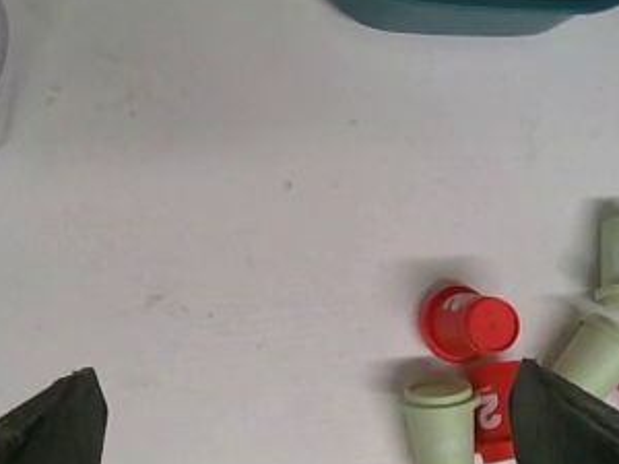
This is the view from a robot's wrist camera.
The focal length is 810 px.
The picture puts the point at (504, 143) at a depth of 0.417 meters.
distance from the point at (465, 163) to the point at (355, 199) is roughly 0.060 meters
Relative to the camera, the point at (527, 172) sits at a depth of 0.418 meters.
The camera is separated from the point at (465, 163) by 0.411 meters.
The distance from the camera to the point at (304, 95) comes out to 0.398 meters.
